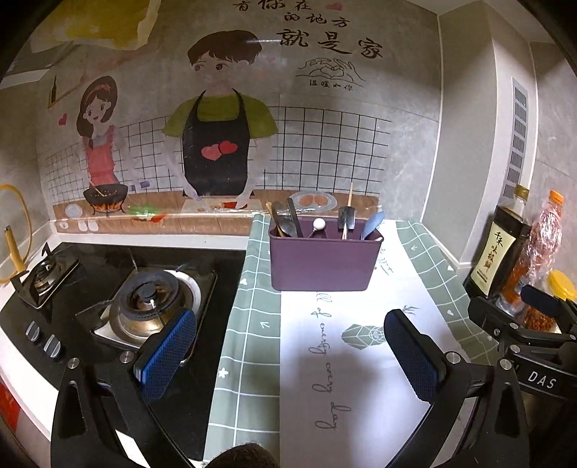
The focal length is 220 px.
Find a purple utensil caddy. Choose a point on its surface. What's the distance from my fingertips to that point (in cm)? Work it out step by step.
Where the fingertips would meet: pixel (288, 300), depth ~ 13.1 cm
Purple utensil caddy: pixel (315, 264), depth ~ 35.8 cm
Forward = object depth - fingertip depth = 35.8 - 13.1 = 22.7 cm
Right of the fingertips ~ 4.3 cm
Down from the fingertips ~ -0.1 cm
Total distance = sqrt(forward**2 + right**2 + down**2) = sqrt(22.7**2 + 4.3**2 + (-0.1)**2) = 23.1 cm
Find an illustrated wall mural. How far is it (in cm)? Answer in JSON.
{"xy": [241, 103], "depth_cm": 39.9}
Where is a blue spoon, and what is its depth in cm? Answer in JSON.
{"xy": [373, 221], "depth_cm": 37.8}
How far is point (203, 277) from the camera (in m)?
0.386
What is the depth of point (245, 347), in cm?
27.9
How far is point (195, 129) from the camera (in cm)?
42.3
